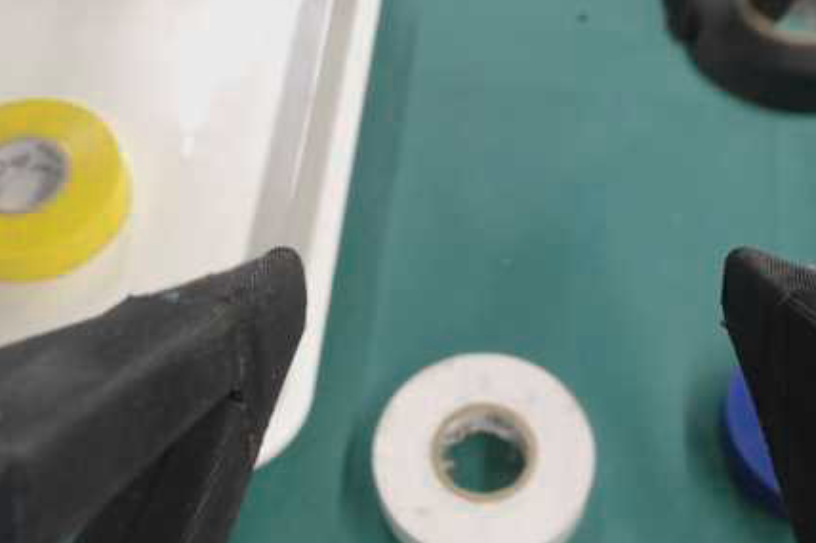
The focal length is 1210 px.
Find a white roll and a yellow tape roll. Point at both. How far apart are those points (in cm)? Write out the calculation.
White roll: pixel (469, 534), depth ≈ 40.0 cm
Yellow tape roll: pixel (25, 187), depth ≈ 46.9 cm
Difference across the image ≈ 20.9 cm
Depth difference = 46.9 - 40.0 = 6.9 cm
Distance = sqrt(difference across the image^2 + depth difference^2) = sqrt(20.9^2 + 6.9^2) = 22.0 cm
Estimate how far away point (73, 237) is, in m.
0.452
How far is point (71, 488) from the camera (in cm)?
10.0
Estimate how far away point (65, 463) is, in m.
0.099
